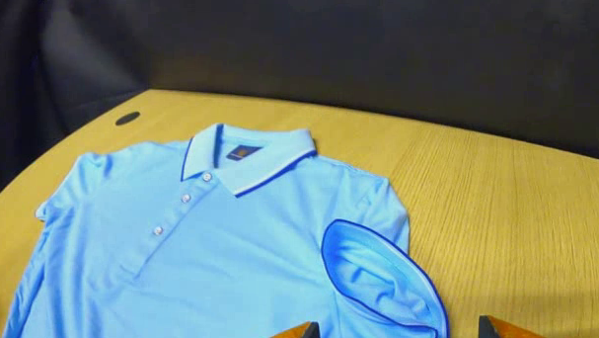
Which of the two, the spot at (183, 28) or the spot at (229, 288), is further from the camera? the spot at (183, 28)
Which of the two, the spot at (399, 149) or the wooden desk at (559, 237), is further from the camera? the spot at (399, 149)
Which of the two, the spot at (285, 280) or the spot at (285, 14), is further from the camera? the spot at (285, 14)
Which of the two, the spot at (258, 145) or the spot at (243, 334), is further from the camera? the spot at (258, 145)
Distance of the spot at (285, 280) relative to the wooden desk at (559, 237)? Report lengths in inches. 9.1 inches
